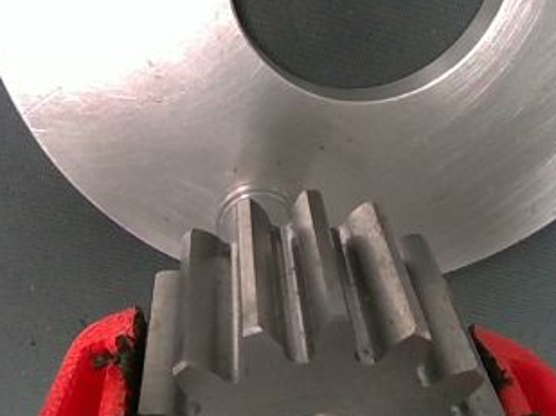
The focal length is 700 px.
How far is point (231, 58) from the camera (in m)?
0.123
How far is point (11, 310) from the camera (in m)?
0.152
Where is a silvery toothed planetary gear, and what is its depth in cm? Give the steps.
Position in the image: (317, 398)
Opposite edges: (147, 358), (496, 403)
Apparent size = sqrt((496 - 147)^2 + (403 - 358)^2) = 352 px
Actual size ≈ 4.0 cm
Distance = focal length * actual size / apparent size = 700 * 4.0 / 352 = 8.0 cm
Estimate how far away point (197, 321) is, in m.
0.079
